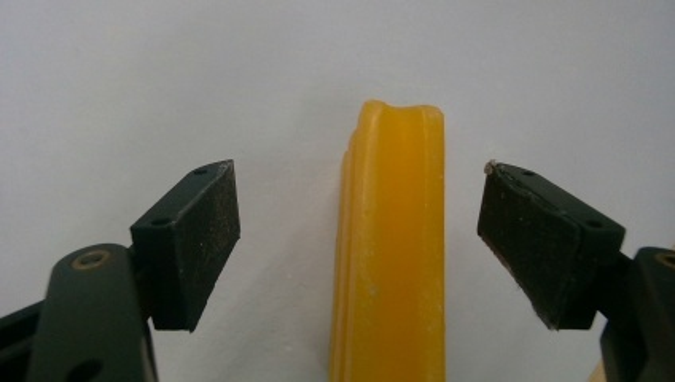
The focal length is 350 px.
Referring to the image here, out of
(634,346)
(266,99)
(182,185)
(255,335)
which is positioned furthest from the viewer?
(266,99)

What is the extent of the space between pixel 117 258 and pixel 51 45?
0.180 metres

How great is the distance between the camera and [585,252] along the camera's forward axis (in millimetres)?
70

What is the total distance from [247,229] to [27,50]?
0.498 ft

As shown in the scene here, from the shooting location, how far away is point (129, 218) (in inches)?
6.57

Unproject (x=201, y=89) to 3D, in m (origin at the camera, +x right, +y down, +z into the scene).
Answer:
(-0.072, -0.054, 0.185)

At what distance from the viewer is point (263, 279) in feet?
0.546

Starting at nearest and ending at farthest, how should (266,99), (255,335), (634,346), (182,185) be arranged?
(634,346) < (182,185) < (255,335) < (266,99)

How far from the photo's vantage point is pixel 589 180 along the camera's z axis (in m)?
0.194

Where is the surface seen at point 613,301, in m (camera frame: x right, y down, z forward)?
(0.057, 0.023, 0.070)

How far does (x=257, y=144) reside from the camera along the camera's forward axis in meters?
0.181

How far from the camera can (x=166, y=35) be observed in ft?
0.623

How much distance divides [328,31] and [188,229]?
0.162 m

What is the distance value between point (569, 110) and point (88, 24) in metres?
0.278

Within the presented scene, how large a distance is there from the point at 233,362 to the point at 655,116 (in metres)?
0.274

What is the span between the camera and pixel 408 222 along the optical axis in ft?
0.351

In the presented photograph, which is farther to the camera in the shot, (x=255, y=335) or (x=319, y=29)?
(x=319, y=29)

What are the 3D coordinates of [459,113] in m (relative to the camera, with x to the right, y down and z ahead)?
(0.070, -0.044, 0.195)

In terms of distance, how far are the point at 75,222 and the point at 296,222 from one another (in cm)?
10.6

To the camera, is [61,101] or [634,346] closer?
[634,346]

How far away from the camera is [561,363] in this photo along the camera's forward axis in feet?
0.558

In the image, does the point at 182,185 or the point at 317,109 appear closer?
the point at 182,185

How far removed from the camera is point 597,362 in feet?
0.563
